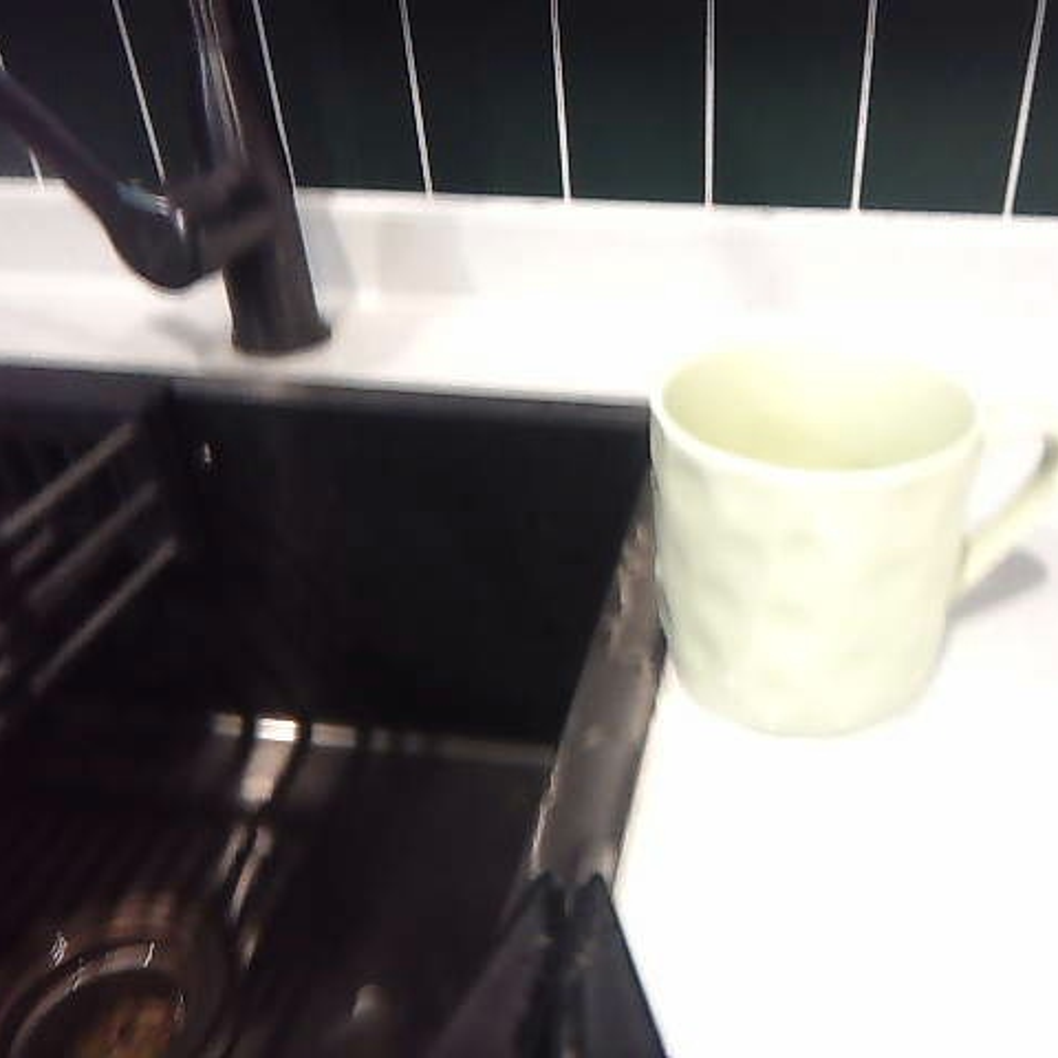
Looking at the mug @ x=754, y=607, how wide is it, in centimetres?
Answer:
Something like 11.1 cm.
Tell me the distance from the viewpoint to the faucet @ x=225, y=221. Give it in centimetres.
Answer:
46.1 cm, roughly.
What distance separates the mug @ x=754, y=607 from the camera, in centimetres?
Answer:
Its depth is about 26.7 cm.
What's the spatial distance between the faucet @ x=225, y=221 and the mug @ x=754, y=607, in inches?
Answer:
It comes to 13.3 in.
